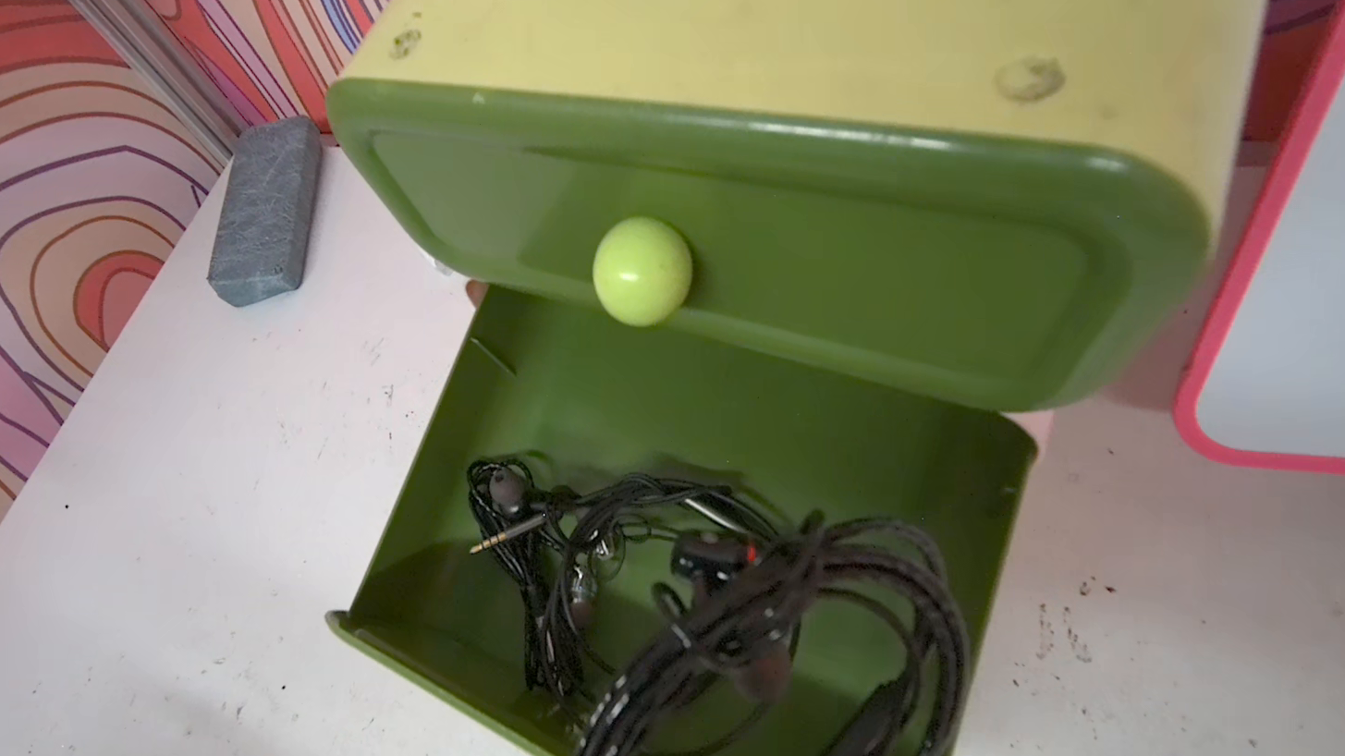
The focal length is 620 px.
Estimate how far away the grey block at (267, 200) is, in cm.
53.6
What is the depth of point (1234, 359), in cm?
20.4
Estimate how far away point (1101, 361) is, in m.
0.124
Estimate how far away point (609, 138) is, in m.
0.131
